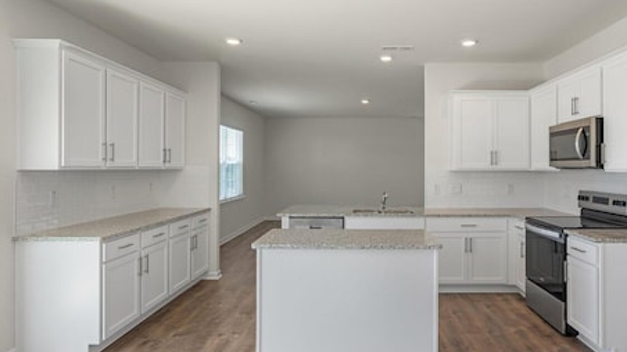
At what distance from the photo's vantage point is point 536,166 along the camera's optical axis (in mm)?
4319

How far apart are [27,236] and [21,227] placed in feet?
0.28

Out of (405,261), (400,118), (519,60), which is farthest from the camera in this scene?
(400,118)

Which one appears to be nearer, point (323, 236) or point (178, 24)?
point (323, 236)

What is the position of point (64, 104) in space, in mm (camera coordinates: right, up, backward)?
(-1751, 511, -3238)

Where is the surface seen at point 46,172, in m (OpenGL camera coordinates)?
(-2.03, 0.03, -3.51)

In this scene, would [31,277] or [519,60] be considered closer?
[31,277]

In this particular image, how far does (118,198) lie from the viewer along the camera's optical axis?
14.7 ft

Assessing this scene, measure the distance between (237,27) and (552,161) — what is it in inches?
126

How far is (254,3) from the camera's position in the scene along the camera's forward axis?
328 cm

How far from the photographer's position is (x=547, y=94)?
13.3ft

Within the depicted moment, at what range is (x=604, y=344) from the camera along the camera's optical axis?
2.76 metres

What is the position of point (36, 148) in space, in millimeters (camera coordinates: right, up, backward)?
(-1926, 192, -3226)

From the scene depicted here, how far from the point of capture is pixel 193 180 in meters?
5.21

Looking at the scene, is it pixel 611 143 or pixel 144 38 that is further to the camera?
pixel 144 38

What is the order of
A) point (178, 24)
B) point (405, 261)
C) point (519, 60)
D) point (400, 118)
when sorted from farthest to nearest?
point (400, 118)
point (519, 60)
point (178, 24)
point (405, 261)

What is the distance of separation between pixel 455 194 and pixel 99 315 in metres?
3.71

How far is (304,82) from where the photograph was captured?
623cm

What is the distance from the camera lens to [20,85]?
322 cm

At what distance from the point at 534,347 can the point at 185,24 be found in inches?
154

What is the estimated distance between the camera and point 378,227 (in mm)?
4563

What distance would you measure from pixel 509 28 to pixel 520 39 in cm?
40

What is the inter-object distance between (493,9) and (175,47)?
10.4ft
